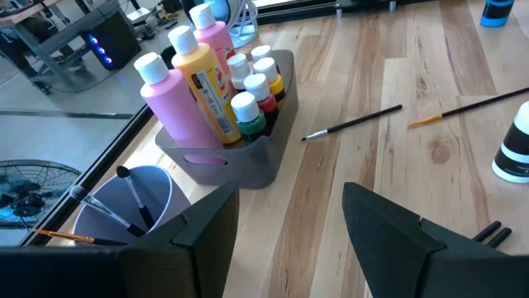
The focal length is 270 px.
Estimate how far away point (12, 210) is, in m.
1.293
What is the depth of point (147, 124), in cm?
50.2
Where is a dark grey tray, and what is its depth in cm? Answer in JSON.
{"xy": [254, 158], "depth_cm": 28.6}
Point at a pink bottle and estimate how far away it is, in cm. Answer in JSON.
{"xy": [166, 93], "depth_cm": 27.2}
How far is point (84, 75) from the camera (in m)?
3.303
